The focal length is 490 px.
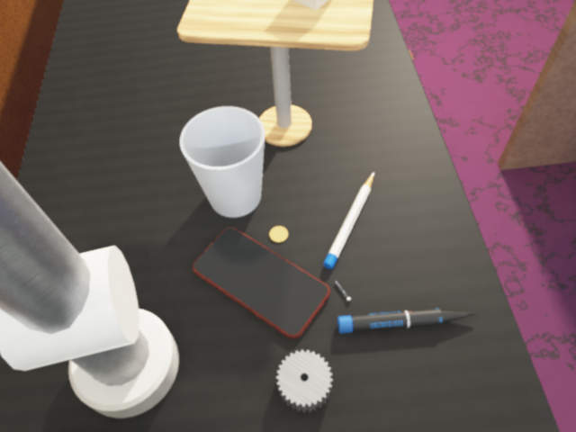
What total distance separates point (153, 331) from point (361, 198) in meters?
0.269

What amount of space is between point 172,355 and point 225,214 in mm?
177

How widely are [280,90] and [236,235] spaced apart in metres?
0.181

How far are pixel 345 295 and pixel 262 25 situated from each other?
0.938 feet

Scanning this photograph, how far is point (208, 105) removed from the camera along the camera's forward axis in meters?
0.677

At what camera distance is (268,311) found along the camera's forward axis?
493mm

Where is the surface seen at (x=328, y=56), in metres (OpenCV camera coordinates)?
(0.059, -0.235, 0.724)

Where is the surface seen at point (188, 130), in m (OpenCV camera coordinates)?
(-0.105, -0.090, 0.514)

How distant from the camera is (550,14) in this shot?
2.242m

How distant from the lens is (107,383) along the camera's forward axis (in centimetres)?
42.5

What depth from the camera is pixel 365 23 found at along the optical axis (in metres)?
0.485

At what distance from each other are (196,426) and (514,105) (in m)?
1.880

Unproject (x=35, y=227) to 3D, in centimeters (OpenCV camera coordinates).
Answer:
(-13.6, 0.6, 26.0)

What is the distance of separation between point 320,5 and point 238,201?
0.221 meters

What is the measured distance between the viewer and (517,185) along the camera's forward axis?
171.8 cm

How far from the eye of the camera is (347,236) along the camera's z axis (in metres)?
0.542

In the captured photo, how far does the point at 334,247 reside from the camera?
52.9cm

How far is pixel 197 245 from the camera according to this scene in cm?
55.0

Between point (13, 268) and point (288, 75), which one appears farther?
point (288, 75)
